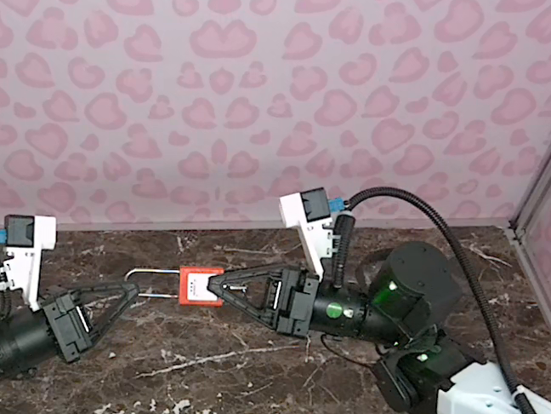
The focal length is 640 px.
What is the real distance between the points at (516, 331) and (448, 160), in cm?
32.5
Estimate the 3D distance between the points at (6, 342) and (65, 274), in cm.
57.5
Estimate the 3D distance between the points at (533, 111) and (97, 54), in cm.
73.4
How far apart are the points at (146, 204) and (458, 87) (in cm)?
58.3
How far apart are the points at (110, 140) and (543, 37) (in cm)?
70.7
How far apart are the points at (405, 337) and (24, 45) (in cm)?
72.9
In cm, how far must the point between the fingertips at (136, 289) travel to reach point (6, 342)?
14.1
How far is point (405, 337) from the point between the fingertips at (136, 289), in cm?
26.7
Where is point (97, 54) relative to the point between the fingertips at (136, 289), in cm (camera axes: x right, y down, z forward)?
-8.8, -36.2, 34.1
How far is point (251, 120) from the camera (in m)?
1.090
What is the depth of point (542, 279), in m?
1.201
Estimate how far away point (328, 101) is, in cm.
107.0
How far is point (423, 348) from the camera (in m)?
0.605
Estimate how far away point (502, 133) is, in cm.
111.4
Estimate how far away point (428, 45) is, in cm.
98.9
